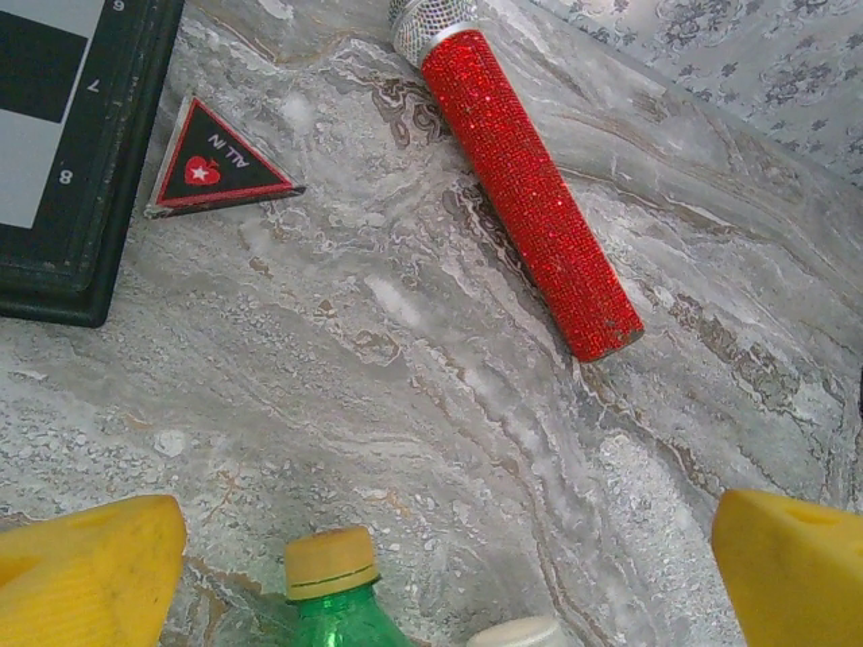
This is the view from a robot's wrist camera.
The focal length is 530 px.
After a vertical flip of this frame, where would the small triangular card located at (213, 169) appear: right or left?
left
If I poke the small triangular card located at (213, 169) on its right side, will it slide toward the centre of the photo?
no
